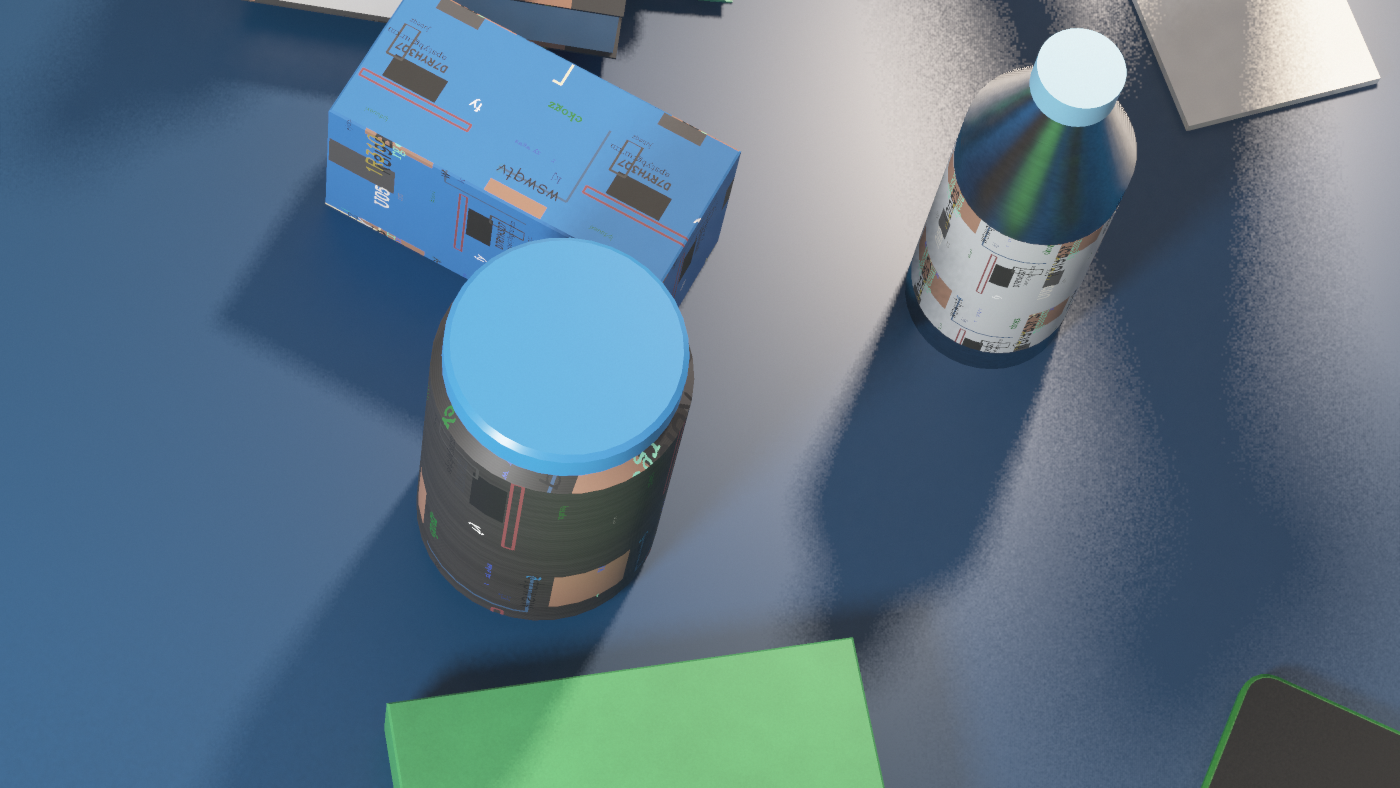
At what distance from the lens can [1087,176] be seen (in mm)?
1240

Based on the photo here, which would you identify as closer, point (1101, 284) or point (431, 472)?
point (431, 472)

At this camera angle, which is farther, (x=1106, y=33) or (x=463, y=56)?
(x=1106, y=33)

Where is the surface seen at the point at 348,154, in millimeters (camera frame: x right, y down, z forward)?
(-126, -86, 1314)

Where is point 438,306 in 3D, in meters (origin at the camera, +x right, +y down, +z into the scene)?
(-0.096, -0.032, 1.349)

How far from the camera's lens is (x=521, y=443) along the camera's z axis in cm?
117.2

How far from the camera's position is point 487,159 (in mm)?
1290

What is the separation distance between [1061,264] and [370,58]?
0.835 feet

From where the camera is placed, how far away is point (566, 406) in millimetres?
1179

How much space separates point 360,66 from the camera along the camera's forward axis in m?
1.300

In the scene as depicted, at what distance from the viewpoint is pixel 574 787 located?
1.251 metres

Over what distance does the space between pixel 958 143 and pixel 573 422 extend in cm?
18.5

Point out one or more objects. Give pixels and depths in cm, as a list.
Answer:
- bottle (1023, 204): 124.7 cm
- box (516, 152): 129.3 cm

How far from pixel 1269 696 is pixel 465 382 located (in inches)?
12.98

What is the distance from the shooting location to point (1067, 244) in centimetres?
126.8

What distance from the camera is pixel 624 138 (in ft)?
4.264

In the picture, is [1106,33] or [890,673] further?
[1106,33]

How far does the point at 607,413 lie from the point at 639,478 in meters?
0.031
